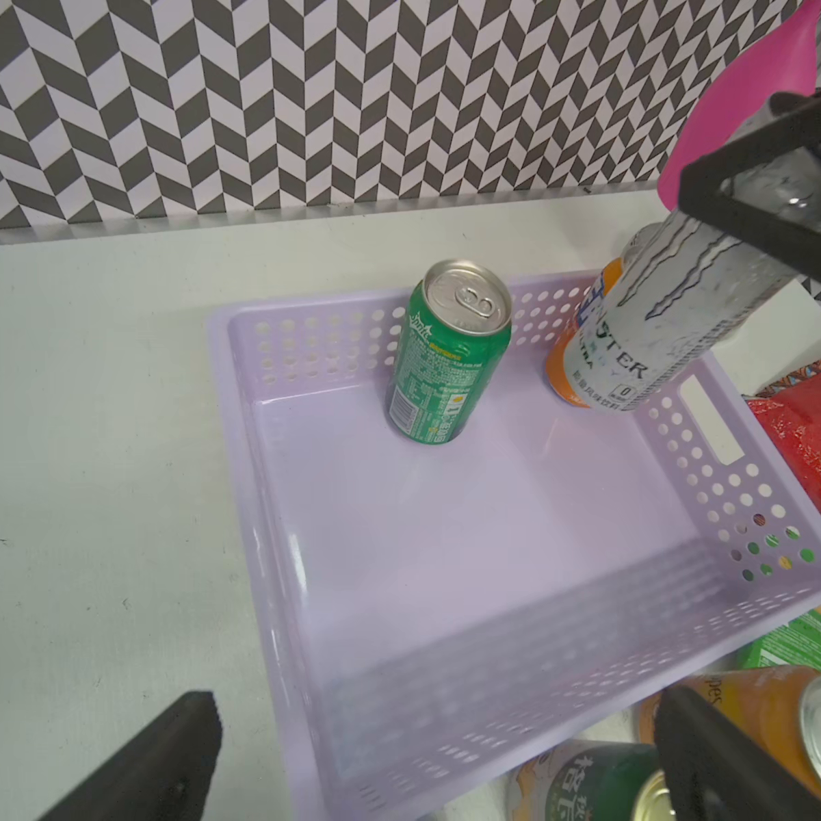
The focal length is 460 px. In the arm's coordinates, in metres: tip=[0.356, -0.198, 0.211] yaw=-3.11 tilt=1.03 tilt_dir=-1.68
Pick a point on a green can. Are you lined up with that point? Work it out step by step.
Green can: pixel (447, 352)
Where the gripper would land if it went straight down: (337, 725)
Error right in the picture ≈ 0.040 m
Error up in the picture ≈ 0.170 m
Picture right, in the arm's axes = (cos(yaw), sin(yaw)) = (cos(-3.11), sin(-3.11)) = (-1.000, -0.032)
Picture up, in the arm's axes = (-sin(yaw), cos(yaw)) = (0.032, -1.000)
Move = error right * picture right + error up * picture up = 0.040 * (-1.000, -0.032) + 0.170 * (0.032, -1.000) = (-0.035, -0.171) m
Target = tip + move = (0.356, -0.198) + (-0.035, -0.171) = (0.321, -0.369) m
Distance to move = sqrt((-0.035)^2 + (-0.171)^2) = 0.175 m
Lined up (within 0.02 m)? 0.175 >= 0.02, so no
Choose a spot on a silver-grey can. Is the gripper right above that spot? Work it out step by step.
Silver-grey can: pixel (666, 312)
Where the gripper would land if it went straight down: (337, 725)
Error right in the picture ≈ 0.129 m
Error up in the picture ≈ 0.157 m
Picture right, in the arm's axes = (cos(yaw), sin(yaw)) = (cos(-3.11), sin(-3.11)) = (-1.000, -0.032)
Picture up, in the arm's axes = (-sin(yaw), cos(yaw)) = (0.032, -1.000)
Move = error right * picture right + error up * picture up = 0.129 * (-1.000, -0.032) + 0.157 * (0.032, -1.000) = (-0.124, -0.161) m
Target = tip + move = (0.356, -0.198) + (-0.124, -0.161) = (0.232, -0.359) m
Distance to move = sqrt((-0.124)^2 + (-0.161)^2) = 0.203 m
Lined up (within 0.02 m)? 0.203 >= 0.02, so no
